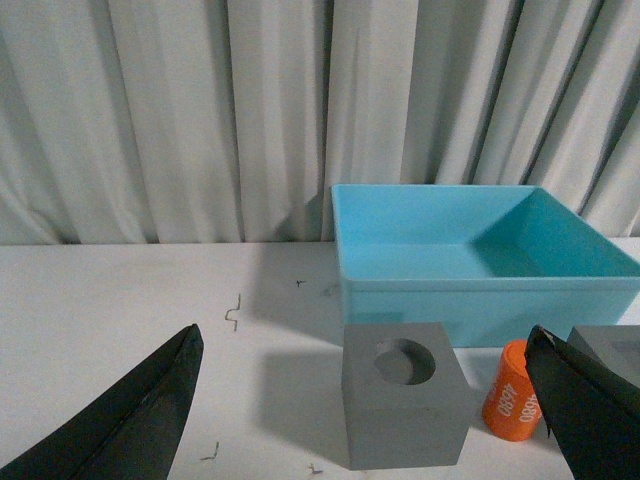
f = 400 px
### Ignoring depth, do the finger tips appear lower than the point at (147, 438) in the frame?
no

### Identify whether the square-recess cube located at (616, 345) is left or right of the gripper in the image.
right

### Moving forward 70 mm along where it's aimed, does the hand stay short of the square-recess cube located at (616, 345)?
yes

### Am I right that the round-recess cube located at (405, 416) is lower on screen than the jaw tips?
yes

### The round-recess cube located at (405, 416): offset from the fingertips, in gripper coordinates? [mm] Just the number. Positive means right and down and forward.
+54, +185, +113

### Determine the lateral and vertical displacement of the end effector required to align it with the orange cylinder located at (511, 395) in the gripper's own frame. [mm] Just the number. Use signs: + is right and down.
+149, +200

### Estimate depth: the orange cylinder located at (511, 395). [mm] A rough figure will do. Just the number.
326

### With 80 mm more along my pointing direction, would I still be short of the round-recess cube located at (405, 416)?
yes

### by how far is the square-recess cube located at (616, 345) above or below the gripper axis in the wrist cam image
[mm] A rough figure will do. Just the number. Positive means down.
+167

